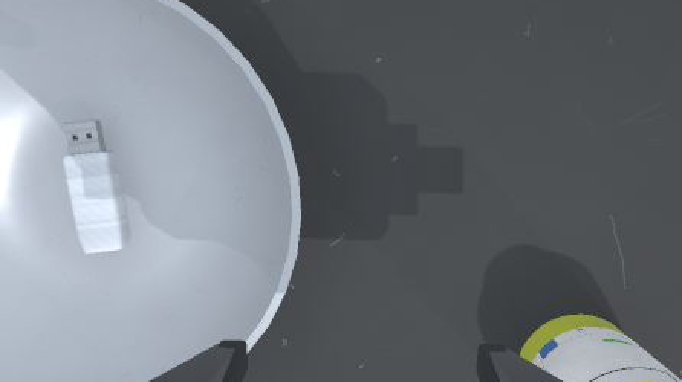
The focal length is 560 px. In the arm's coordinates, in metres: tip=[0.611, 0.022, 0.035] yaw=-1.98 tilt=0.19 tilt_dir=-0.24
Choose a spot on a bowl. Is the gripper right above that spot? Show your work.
Bowl: at (8, 199)
Spot straight below the gripper: (370, 271)
Error right in the picture ≈ -0.143 m
Error up in the picture ≈ 0.027 m
Picture right, in the arm's axes = (cos(yaw), sin(yaw)) = (cos(-1.98), sin(-1.98)) = (-0.398, -0.917)
Picture up, in the arm's axes = (-sin(yaw), cos(yaw)) = (0.917, -0.398)
Move = error right × picture right + error up × picture up = -0.143 × (-0.398, -0.917) + 0.027 × (0.917, -0.398) = (0.082, 0.120) m
Goal = tip + move = (0.611, 0.022) + (0.082, 0.120) = (0.693, 0.142) m
Length of the move = √(0.082² + 0.120²) = 0.145 m
Lined up (within 0.02 m)? 0.145 ≥ 0.02, so no
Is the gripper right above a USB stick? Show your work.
USB stick: at (94, 188)
Spot straight below the gripper: (370, 271)
Error right in the picture ≈ -0.104 m
Error up in the picture ≈ 0.033 m
Picture right, in the arm's axes = (cos(yaw), sin(yaw)) = (cos(-1.98), sin(-1.98)) = (-0.398, -0.917)
Picture up, in the arm's axes = (-sin(yaw), cos(yaw)) = (0.917, -0.398)
Move = error right × picture right + error up × picture up = -0.104 × (-0.398, -0.917) + 0.033 × (0.917, -0.398) = (0.072, 0.082) m
Goal = tip + move = (0.611, 0.022) + (0.072, 0.082) = (0.683, 0.104) m
Length of the move = √(0.072² + 0.082²) = 0.109 m
Lined up (within 0.02 m)? 0.109 ≥ 0.02, so no
